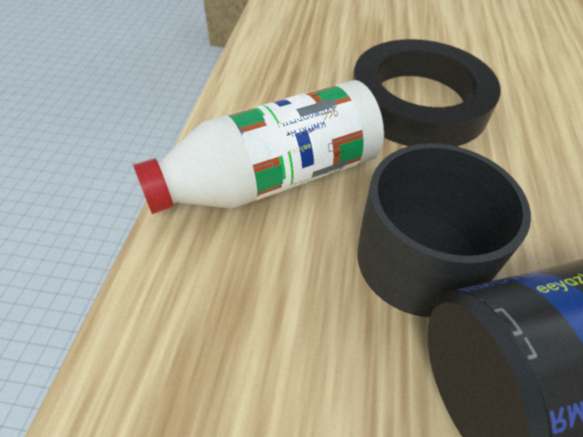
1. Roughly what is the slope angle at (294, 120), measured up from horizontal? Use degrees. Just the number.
20
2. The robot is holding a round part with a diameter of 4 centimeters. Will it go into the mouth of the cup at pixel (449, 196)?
Yes
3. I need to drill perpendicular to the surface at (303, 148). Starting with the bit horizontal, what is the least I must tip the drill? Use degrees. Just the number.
34
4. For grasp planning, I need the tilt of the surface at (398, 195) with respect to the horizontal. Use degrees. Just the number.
88
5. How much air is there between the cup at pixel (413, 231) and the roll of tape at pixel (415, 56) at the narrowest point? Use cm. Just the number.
6
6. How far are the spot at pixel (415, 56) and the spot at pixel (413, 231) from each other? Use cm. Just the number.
17
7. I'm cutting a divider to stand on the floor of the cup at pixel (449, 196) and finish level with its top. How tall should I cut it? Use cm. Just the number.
5
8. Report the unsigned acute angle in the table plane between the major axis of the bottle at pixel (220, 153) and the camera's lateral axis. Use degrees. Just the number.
26
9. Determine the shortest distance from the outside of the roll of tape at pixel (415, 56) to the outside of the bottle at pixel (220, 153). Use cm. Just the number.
2
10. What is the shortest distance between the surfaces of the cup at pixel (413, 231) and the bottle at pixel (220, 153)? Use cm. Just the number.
3
